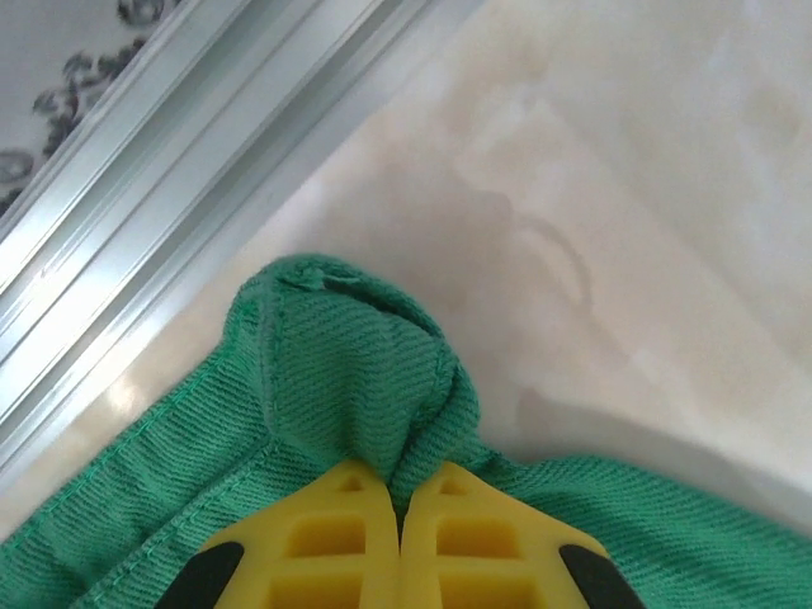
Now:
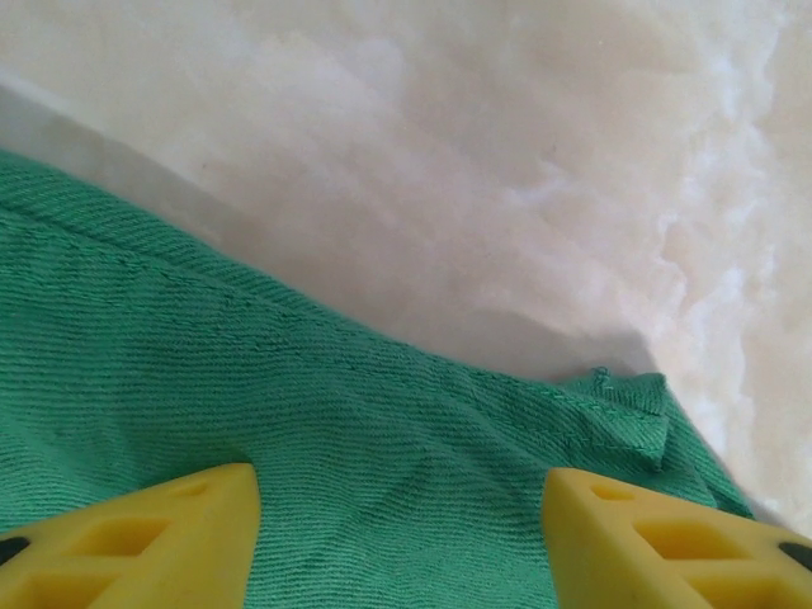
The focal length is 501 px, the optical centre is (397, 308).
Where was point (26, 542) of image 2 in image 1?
on the gripper
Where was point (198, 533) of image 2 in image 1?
on the gripper
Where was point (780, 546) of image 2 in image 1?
on the gripper
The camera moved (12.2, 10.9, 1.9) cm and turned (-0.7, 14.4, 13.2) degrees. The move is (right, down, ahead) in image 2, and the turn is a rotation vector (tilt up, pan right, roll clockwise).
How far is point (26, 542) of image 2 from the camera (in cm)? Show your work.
Match in image 1: it moves with the camera, so can't triangulate
Estimated depth ≈ 6.3 cm
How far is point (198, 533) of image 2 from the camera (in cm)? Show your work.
Match in image 1: it moves with the camera, so can't triangulate
Estimated depth ≈ 6.8 cm
